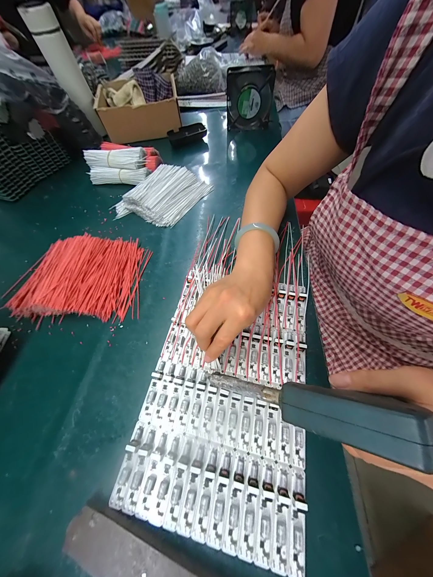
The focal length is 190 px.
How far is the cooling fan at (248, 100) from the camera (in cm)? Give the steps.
Edges: (251, 65), (251, 129)
Physical size ≈ 17.4 cm
Apparent size = 129 − 65 = 64 px
Distance = focal length × physical size ÷ apparent size = 190 × 17.4 ÷ 64 = 51.7 cm
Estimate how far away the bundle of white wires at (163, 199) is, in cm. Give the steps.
Edges: (116, 218), (212, 186)
Physical size ≈ 22.9 cm
Apparent size = √((212 − 116)² + (218 − 186)²) = 101 px
Distance = focal length × physical size ÷ apparent size = 190 × 22.9 ÷ 101 = 43.1 cm
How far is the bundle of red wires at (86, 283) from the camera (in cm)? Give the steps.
Edges: (4, 304), (138, 306)
Physical size ≈ 23.4 cm
Apparent size = √((138 − 4)² + (306 − 304)²) = 134 px
Distance = focal length × physical size ÷ apparent size = 190 × 23.4 ÷ 134 = 33.2 cm
